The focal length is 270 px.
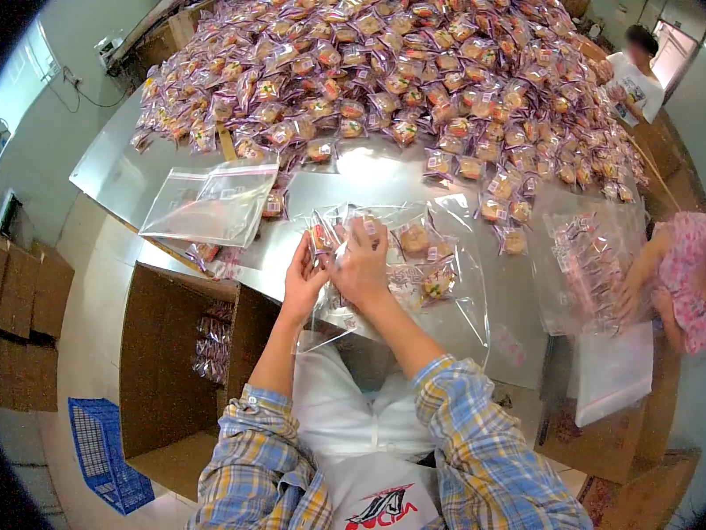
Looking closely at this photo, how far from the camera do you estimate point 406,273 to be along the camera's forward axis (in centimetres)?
52.0

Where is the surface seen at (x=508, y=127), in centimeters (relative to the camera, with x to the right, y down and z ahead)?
(40.1, -36.1, 55.8)

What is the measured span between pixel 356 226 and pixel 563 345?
1.719 ft

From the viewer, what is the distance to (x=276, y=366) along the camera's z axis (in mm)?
382

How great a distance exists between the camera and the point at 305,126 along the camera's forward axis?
0.598 meters

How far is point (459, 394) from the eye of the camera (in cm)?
29.0

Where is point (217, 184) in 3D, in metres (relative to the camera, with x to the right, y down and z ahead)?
(-0.335, -0.193, 0.587)

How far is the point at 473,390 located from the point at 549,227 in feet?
1.675

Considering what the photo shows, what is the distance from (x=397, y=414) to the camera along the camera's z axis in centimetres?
50.0

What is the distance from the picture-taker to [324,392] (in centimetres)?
50.2

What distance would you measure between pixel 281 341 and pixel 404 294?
244mm

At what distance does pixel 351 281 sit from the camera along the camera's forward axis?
1.430 feet

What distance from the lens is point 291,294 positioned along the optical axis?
0.436m

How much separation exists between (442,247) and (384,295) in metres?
0.158

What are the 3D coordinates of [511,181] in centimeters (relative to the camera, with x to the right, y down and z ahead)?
(38.0, -20.3, 55.1)

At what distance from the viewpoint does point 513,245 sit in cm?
51.5
